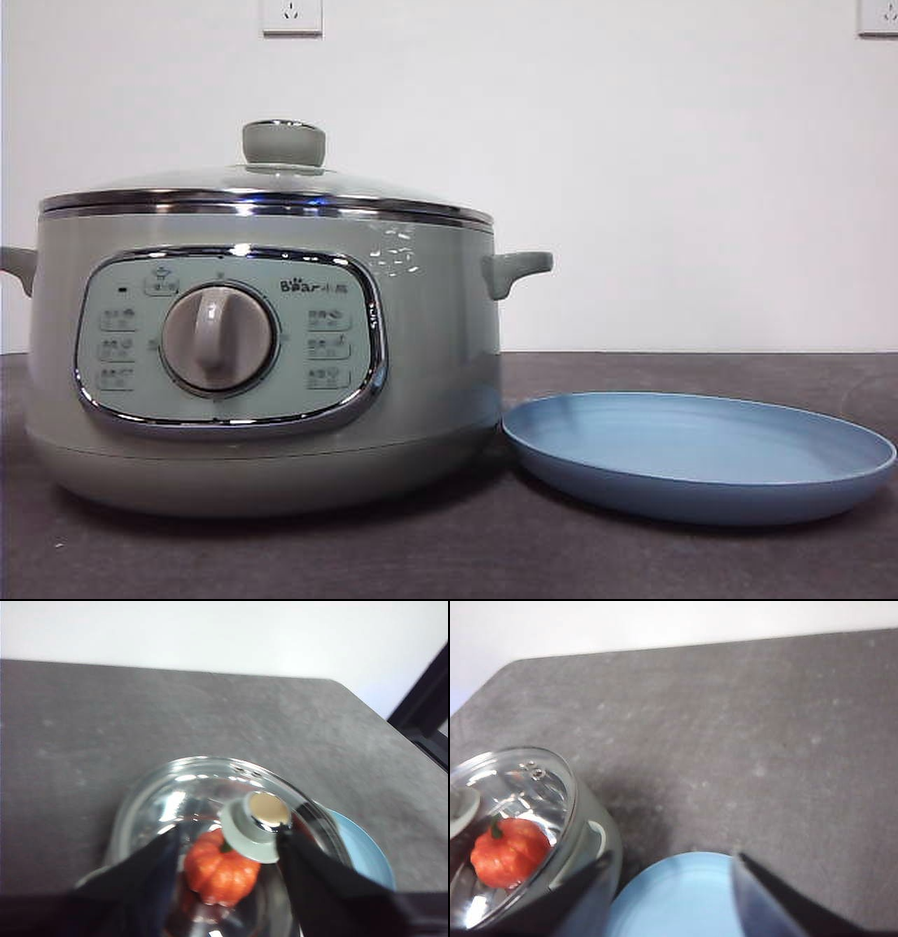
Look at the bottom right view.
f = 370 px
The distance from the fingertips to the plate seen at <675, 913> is 29 centimeters.
